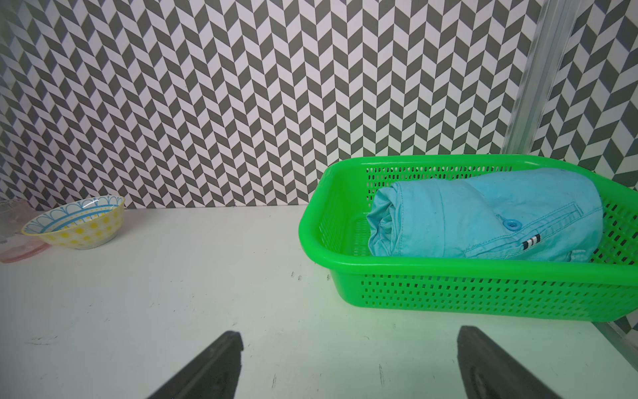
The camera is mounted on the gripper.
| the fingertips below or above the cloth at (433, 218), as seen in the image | below |
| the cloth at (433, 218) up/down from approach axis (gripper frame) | down: 2 centimetres |
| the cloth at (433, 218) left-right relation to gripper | right |
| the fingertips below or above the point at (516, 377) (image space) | above |
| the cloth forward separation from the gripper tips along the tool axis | 13 centimetres |
